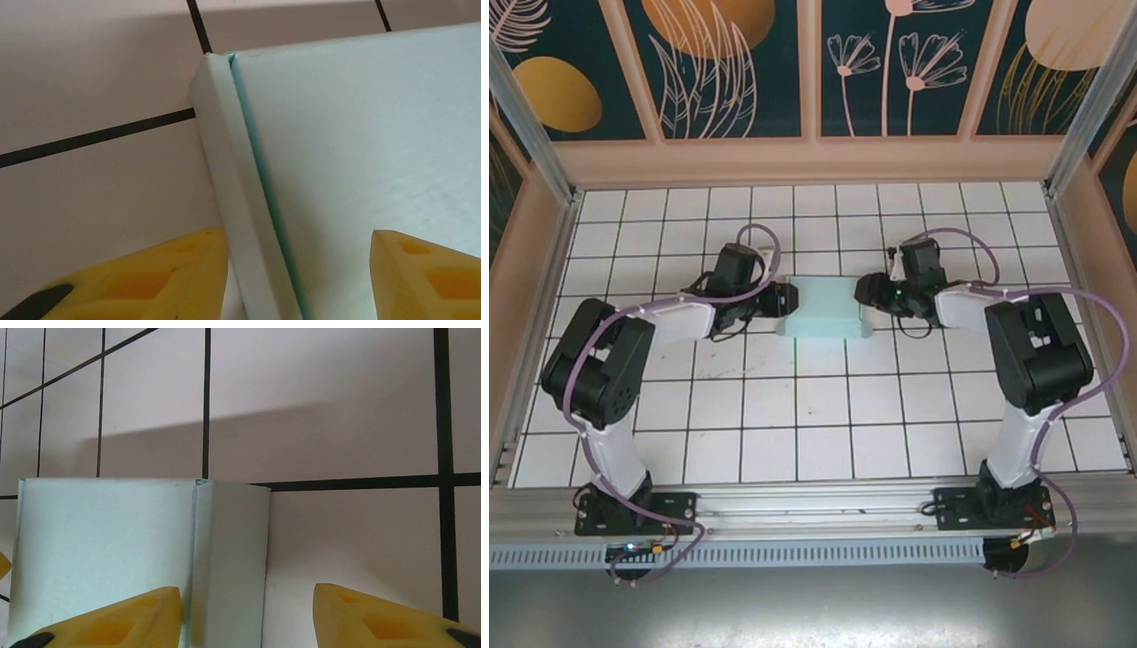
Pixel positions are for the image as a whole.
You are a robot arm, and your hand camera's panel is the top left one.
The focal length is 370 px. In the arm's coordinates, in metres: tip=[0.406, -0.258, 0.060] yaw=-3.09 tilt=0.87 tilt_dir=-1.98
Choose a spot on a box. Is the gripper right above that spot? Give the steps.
Box: at (398, 158)
Where the gripper would land: (286, 246)
Error right in the picture ≈ 0.040 m
Error up in the picture ≈ 0.027 m
Picture right, in the arm's axes = (cos(yaw), sin(yaw)) = (cos(-3.09), sin(-3.09)) = (-0.999, -0.052)
Picture up, in the arm's axes = (-sin(yaw), cos(yaw)) = (0.052, -0.999)
Move = error right * picture right + error up * picture up = 0.040 * (-0.999, -0.052) + 0.027 * (0.052, -0.999) = (-0.039, -0.029) m
Target = tip + move = (0.406, -0.258) + (-0.039, -0.029) = (0.367, -0.287) m
Distance to move = sqrt((-0.039)^2 + (-0.029)^2) = 0.049 m
Lined up (within 0.02 m)? 0.049 >= 0.02, so no
